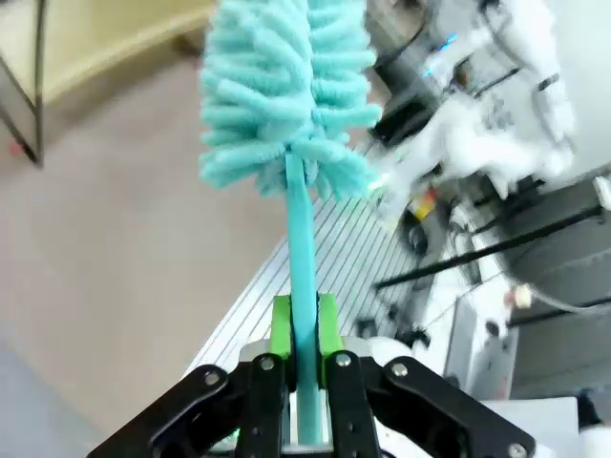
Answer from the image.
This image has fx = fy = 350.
the teal fluffy duster seen at (282, 91) camera depth:
13 cm
camera depth of the spot at (567, 120):
77 cm
distance from camera to the spot at (572, 77):
247 cm
camera depth of the spot at (416, 304):
100 cm
